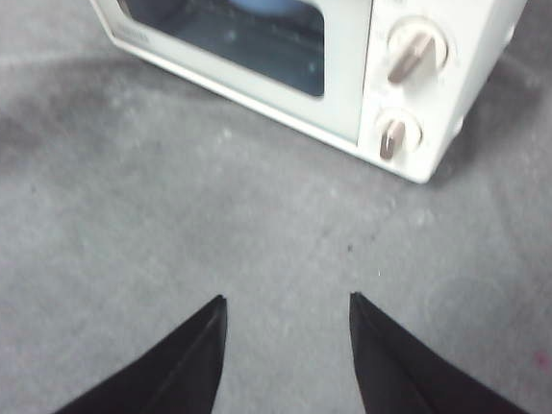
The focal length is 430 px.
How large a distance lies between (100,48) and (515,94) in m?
0.46

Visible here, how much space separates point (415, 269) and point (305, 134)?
0.17 metres

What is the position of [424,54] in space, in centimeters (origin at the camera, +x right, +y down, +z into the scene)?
(8.3, -8.6, 24.2)

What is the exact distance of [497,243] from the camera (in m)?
0.35

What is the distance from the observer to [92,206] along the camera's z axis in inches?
16.01

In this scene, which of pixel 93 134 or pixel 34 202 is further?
pixel 93 134

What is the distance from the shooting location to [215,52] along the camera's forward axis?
460 millimetres

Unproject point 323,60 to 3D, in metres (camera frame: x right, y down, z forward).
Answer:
(0.035, -0.108, 0.319)

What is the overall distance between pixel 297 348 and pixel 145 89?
1.044ft

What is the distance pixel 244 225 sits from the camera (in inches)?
15.07

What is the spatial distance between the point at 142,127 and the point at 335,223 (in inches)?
8.80

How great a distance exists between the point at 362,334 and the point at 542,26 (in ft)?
1.69

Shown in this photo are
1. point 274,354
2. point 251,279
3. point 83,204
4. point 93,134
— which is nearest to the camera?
point 274,354

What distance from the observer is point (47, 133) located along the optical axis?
456mm

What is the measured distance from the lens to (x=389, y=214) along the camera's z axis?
37.5 cm

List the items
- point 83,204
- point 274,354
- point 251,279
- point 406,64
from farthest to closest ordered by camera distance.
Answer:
point 83,204, point 251,279, point 274,354, point 406,64

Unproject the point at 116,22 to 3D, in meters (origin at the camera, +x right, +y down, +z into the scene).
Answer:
(-0.165, -0.192, 0.456)

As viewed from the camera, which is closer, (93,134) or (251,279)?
(251,279)

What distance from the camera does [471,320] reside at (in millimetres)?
326

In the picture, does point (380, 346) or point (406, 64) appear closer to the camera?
point (380, 346)

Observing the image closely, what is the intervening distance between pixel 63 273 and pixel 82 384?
0.316ft

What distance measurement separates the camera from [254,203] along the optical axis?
0.39 metres

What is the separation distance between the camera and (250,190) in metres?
0.40
